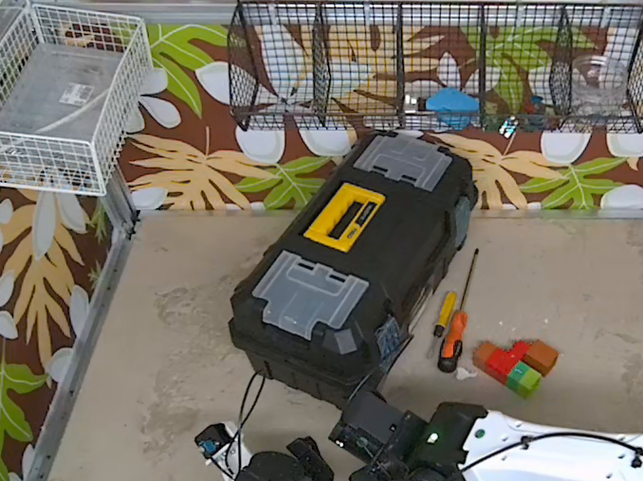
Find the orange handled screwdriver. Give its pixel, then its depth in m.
(455, 331), 1.056 m
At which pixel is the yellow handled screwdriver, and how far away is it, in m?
(449, 305), 1.092 m
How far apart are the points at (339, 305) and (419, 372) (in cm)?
21.6
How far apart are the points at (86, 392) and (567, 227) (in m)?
0.813
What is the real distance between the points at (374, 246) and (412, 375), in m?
0.205
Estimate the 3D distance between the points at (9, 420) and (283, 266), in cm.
42.4
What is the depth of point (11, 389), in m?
0.933
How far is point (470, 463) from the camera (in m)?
0.594
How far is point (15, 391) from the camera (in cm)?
94.6
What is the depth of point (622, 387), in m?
1.018
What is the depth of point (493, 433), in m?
0.606
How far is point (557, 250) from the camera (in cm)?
118.4
